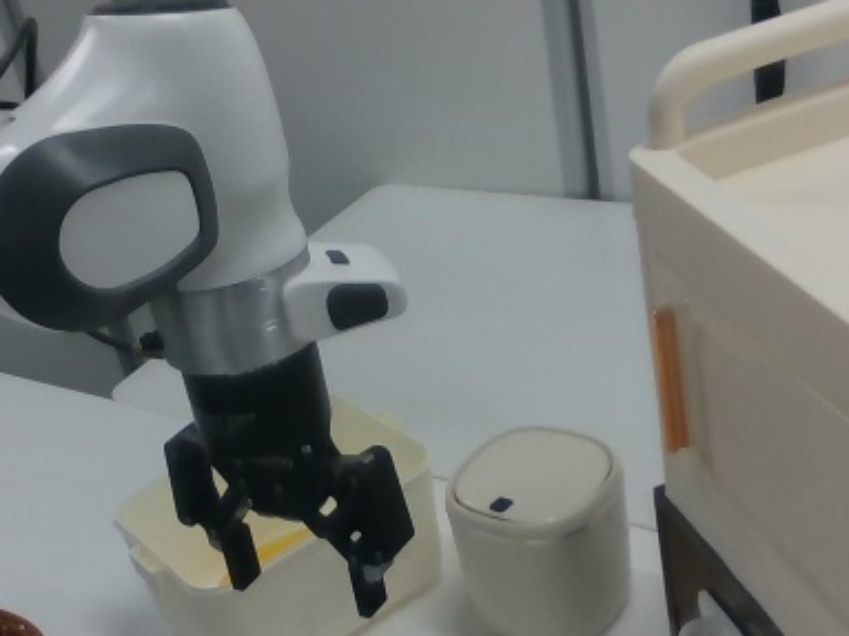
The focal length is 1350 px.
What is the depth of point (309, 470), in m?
0.73
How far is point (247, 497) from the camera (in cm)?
76.6
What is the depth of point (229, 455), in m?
0.71
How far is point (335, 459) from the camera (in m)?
0.73
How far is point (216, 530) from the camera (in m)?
0.80
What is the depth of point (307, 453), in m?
0.72
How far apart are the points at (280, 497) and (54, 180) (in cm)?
23.5
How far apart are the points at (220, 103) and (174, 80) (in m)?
0.03
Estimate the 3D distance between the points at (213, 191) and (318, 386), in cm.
13.2
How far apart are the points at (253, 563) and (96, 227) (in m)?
0.30
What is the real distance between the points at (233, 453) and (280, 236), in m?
0.12
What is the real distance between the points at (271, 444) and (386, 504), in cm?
7.1
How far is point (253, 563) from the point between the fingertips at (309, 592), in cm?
4.5
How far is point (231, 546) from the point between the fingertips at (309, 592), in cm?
5.4
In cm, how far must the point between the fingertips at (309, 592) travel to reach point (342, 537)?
7.3
